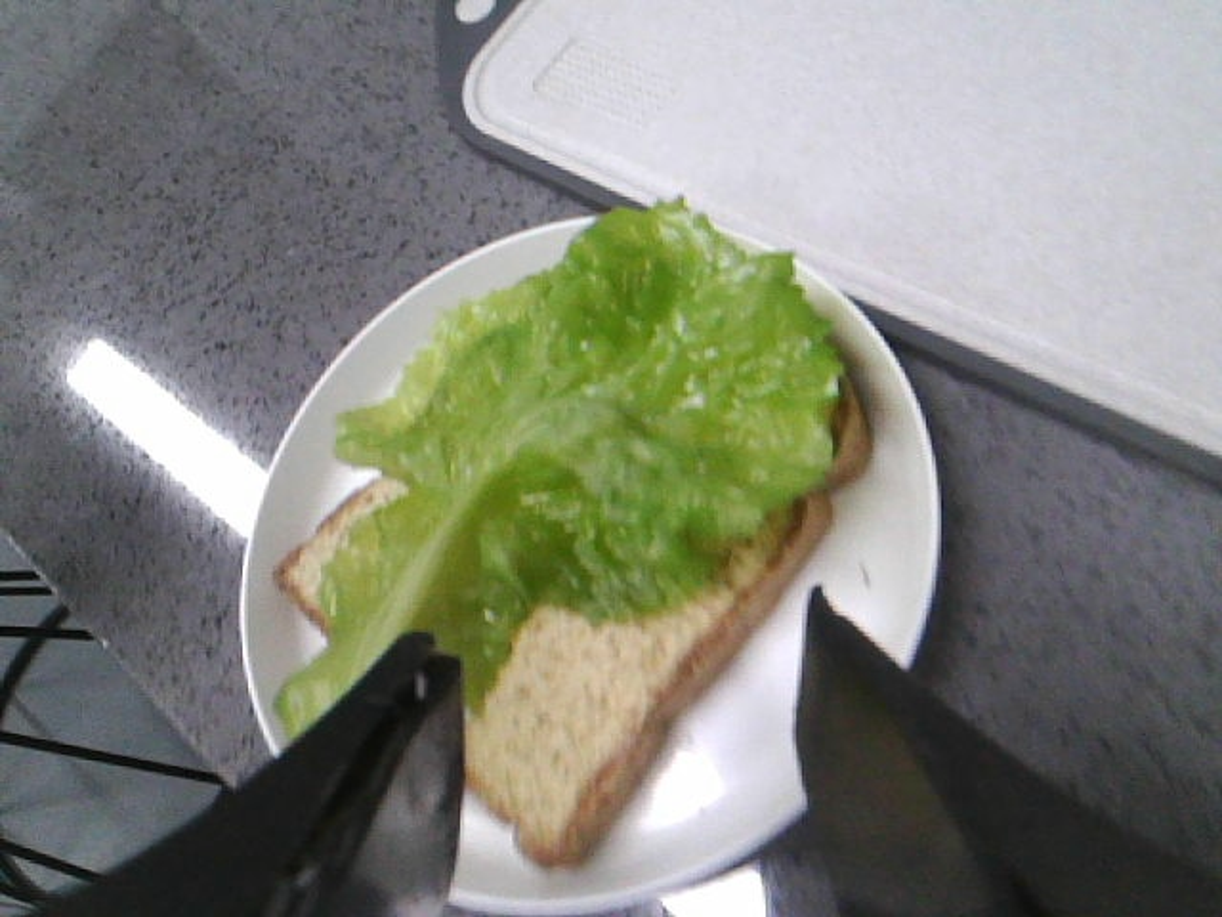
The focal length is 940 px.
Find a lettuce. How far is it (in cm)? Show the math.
Location: (604, 421)
Edge pixels: (325, 607), (808, 306)
Apparent size = √((808 - 325)² + (607 - 306)²) = 569 px
True size ≈ 13.7 cm
Depth = focal length · true size / apparent size = 940 · 13.7 / 569 = 22.6 cm
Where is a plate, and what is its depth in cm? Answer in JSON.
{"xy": [722, 788], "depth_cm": 21.0}
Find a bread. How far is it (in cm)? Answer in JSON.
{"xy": [583, 702], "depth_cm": 21.4}
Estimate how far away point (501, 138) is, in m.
0.32
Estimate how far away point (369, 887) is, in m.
0.08
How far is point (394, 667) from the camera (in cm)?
10.1
